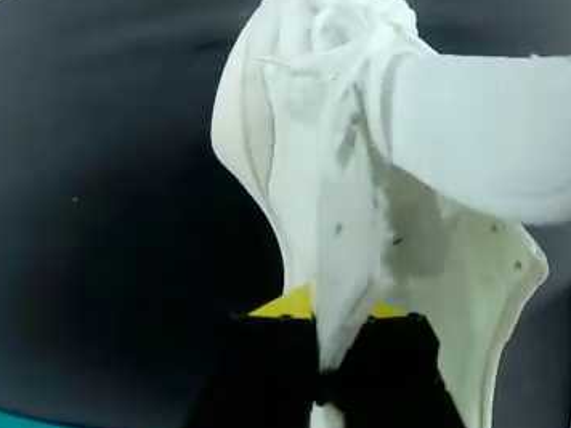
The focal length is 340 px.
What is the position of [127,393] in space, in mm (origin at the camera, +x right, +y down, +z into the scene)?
(-123, 141, 212)

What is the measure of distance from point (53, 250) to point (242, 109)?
7.27 inches

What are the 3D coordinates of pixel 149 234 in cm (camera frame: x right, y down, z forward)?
(-9.0, 1.6, 21.2)

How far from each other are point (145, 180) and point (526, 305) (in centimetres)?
31.6

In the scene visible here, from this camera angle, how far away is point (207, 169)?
213mm

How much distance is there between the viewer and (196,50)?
0.694ft

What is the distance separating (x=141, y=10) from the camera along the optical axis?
20.9cm

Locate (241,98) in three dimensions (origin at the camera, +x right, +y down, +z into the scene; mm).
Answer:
(-21, -51, 145)

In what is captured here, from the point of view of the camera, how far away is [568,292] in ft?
0.77

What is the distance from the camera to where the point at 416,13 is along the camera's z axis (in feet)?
0.72

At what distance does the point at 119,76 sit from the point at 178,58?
0.05 meters

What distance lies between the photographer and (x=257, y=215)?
0.21m

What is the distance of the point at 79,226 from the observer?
20.9 cm

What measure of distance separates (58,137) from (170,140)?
9.5cm

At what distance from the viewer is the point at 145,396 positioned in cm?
21.3

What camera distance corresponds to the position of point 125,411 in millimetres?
212

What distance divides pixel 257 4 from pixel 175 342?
0.25 meters

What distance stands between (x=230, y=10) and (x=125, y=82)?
0.09 metres
